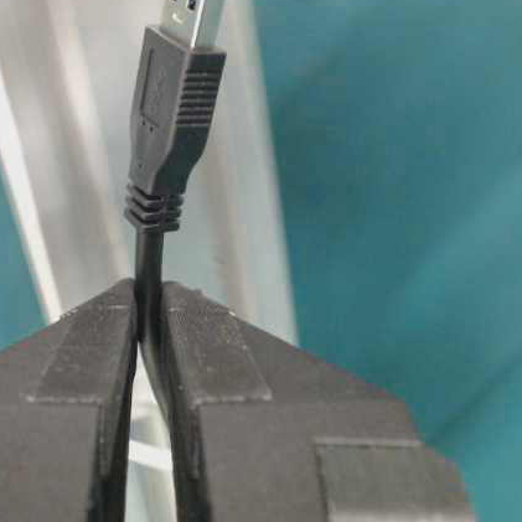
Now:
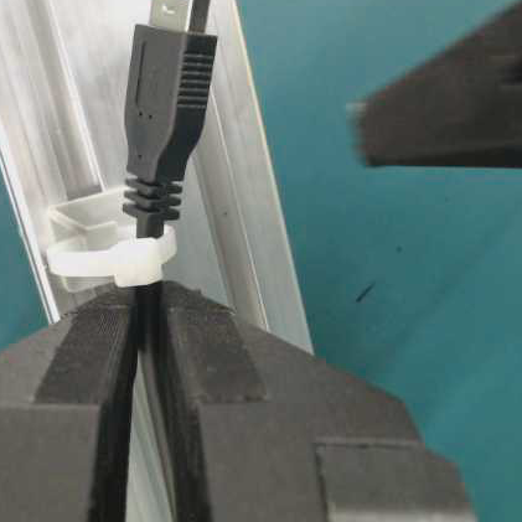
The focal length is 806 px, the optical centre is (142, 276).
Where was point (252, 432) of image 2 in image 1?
on the gripper
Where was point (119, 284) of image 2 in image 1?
moved
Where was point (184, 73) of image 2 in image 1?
moved
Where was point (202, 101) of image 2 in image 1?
moved
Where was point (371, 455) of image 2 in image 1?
on the gripper
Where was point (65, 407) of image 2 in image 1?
on the gripper
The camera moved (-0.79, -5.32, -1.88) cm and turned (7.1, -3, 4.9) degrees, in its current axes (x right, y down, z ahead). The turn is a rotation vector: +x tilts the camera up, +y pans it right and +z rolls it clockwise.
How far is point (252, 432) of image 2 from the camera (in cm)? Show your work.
Same point in image 1: it moves with the camera, so can't triangulate
Estimated depth ≈ 8.7 cm
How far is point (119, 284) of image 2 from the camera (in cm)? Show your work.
Same point in image 1: it moved, so can't triangulate
Estimated depth ≈ 14.2 cm
